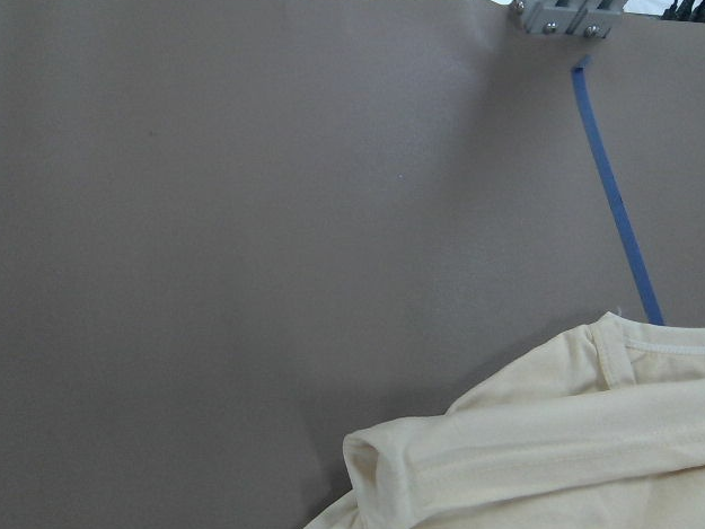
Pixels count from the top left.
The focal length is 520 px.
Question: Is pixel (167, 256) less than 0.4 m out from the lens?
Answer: Yes.

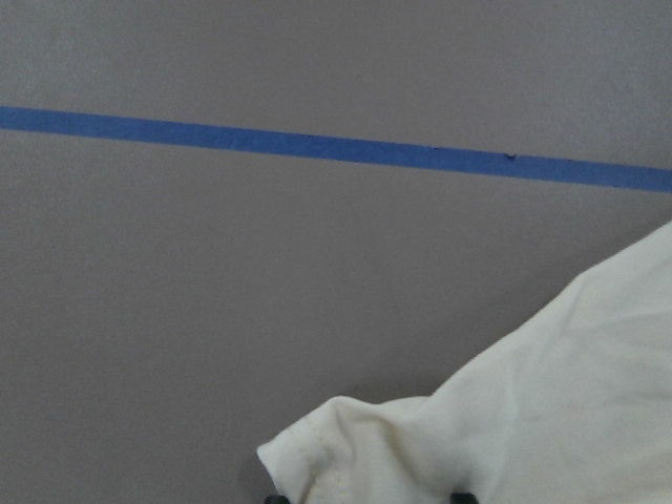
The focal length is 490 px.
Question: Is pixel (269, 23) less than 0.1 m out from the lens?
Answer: No.

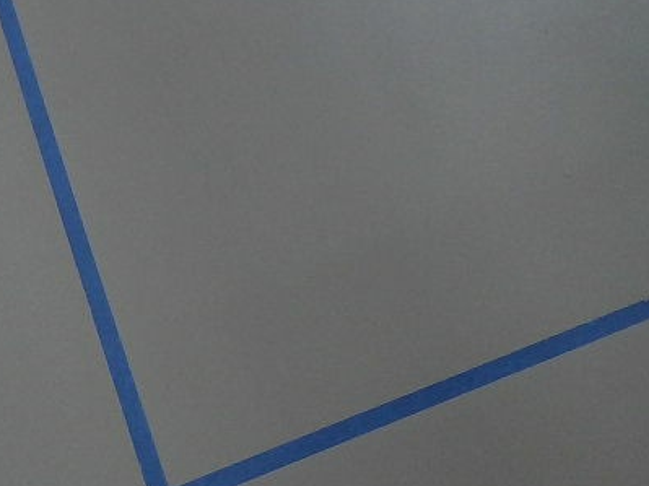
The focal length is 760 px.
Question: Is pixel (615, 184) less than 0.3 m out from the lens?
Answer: No.

